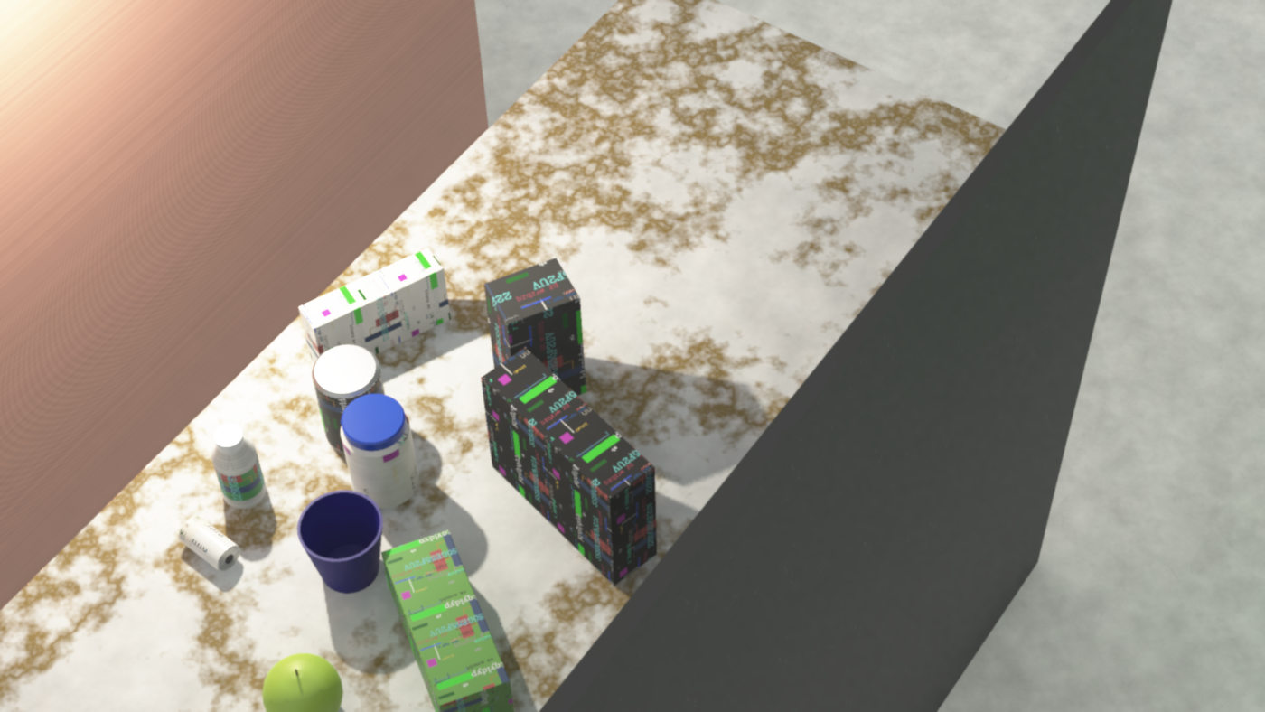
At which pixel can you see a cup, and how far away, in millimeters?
(342, 538), 2244 millimeters

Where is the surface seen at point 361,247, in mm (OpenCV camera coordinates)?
(-412, -166, 3171)

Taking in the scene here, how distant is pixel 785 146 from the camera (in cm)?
261.2

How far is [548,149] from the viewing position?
261.9 cm

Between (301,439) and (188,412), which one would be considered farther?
(188,412)

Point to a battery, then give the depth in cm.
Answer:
(209, 543), 222.3 cm

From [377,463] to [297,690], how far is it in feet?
0.885

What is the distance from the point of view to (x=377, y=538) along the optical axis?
2.161 metres

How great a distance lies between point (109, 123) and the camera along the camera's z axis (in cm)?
253.4

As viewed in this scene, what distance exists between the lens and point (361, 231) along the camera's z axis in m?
3.151

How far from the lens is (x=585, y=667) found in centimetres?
171.1

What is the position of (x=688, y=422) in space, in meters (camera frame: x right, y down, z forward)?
(0.064, 0.075, 2.349)

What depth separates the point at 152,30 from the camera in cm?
252.3

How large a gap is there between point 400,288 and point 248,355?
29.18 inches

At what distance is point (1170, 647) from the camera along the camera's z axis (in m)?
3.152

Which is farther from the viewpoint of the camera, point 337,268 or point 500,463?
point 337,268

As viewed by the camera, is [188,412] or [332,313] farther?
[188,412]

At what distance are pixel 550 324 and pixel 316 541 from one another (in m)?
0.341

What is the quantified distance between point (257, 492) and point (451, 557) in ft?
0.846
